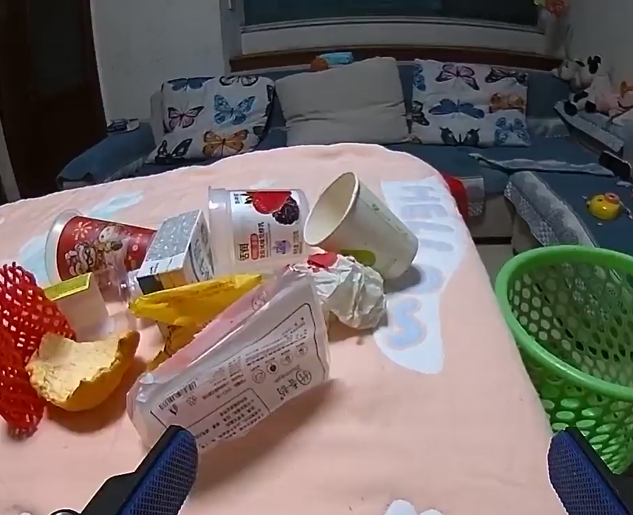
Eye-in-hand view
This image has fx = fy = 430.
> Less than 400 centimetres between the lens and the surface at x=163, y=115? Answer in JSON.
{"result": true}
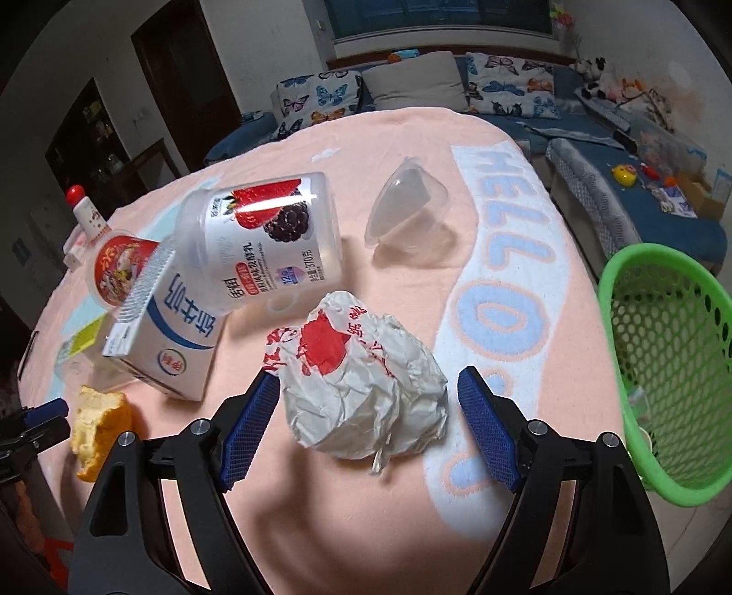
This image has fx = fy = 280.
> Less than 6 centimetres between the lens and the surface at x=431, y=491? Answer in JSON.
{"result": false}
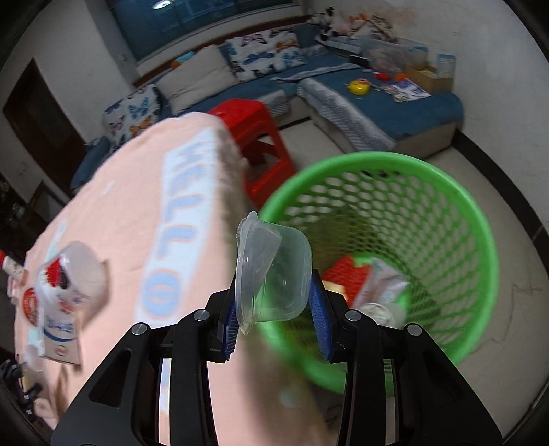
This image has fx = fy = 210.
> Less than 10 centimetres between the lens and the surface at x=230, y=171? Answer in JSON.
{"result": false}
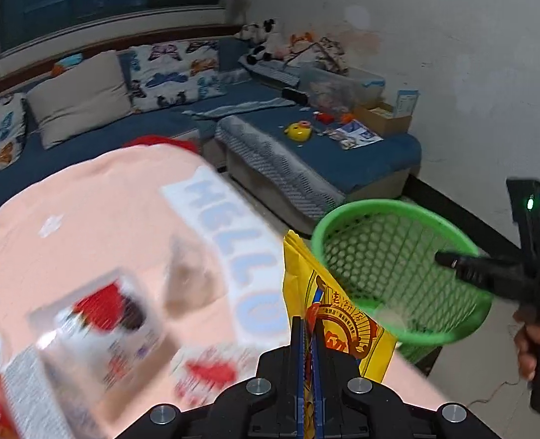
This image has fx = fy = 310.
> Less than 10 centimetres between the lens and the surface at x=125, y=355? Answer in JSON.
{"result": false}
